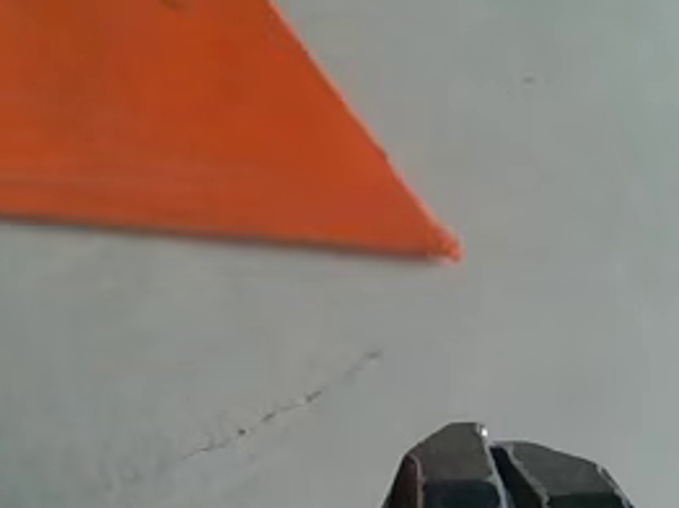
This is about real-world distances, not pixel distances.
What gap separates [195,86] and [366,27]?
0.031 m

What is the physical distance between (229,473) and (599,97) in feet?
0.301

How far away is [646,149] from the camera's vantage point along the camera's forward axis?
17.1cm

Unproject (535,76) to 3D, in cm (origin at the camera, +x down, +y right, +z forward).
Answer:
(-3.0, 3.4, 17.4)

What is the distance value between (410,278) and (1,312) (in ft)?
0.187

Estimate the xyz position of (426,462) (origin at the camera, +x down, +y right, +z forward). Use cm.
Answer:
(1.7, 0.7, 8.2)

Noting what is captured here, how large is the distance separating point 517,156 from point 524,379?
0.039m

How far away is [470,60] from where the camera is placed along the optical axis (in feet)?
0.568

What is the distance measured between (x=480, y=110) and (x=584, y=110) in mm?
19

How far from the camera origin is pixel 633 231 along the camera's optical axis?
0.162m

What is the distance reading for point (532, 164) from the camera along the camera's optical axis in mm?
165

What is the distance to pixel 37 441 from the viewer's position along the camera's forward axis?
13.0 centimetres

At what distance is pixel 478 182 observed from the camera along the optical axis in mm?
161

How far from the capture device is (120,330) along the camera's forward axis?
0.140 m

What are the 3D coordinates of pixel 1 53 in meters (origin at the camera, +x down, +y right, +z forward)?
(-0.029, -0.050, 0.157)

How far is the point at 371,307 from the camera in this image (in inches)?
5.81

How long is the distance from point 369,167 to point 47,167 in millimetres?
47

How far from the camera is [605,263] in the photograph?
0.158 m

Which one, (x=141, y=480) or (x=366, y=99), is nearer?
(x=141, y=480)
